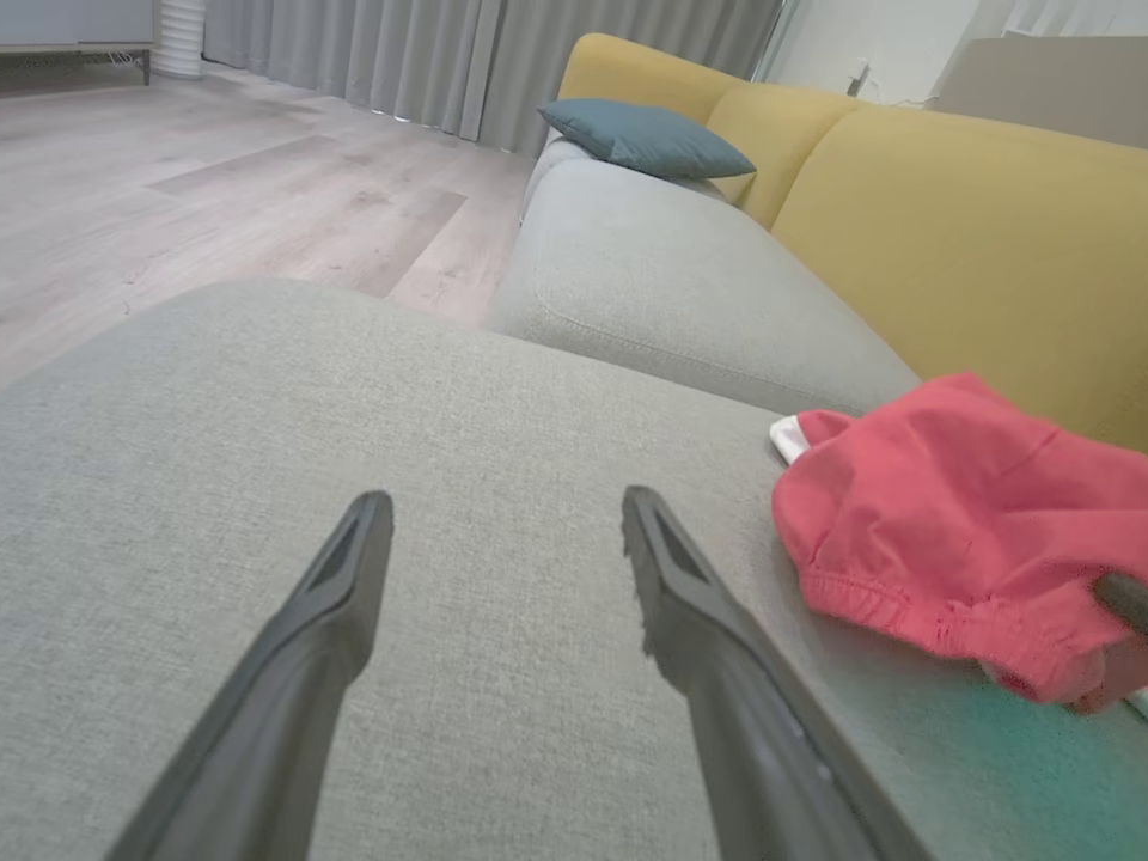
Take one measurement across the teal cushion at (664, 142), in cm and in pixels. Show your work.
Actual span ≈ 65.0 cm
Edges: (538, 109), (754, 167)
Span in pixels = √((754 − 538)² + (167 − 109)²) = 224 px
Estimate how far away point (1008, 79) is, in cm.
125.1
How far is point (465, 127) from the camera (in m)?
3.36
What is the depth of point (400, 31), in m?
3.15
